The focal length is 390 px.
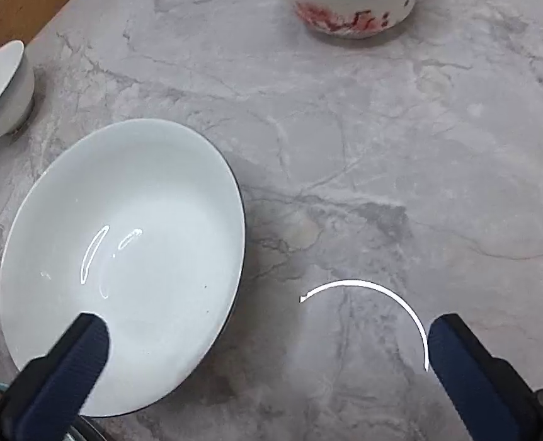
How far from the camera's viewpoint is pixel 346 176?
0.729ft

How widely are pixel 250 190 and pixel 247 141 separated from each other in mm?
37

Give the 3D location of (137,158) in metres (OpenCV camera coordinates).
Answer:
(-0.080, -0.036, 0.218)

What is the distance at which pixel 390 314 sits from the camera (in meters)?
0.186

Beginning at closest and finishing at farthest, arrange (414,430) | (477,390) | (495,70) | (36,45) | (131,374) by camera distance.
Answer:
(477,390) < (414,430) < (131,374) < (495,70) < (36,45)

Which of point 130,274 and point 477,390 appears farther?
point 130,274

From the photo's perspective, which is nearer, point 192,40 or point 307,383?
point 307,383

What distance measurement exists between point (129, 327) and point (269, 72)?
201 mm

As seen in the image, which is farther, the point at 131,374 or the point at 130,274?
the point at 130,274

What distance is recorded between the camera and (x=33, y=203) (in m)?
0.208

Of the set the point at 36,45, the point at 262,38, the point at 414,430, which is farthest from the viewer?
the point at 36,45

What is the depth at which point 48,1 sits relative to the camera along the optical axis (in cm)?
41.4

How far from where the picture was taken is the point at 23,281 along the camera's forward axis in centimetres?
19.8

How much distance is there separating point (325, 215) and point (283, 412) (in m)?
0.110

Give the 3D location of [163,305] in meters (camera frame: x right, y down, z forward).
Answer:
(-0.064, 0.051, 0.219)

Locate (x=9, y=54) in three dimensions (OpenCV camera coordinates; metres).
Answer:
(-0.286, -0.177, 0.320)

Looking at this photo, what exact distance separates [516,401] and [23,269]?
0.245 m

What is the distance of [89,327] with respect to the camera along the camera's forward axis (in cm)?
9.2

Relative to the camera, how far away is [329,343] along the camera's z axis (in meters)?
0.189

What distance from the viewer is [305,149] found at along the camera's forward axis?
0.774 ft

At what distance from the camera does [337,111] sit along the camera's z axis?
0.241 m

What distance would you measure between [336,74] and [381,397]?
0.676ft

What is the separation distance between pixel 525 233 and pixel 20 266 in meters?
0.295
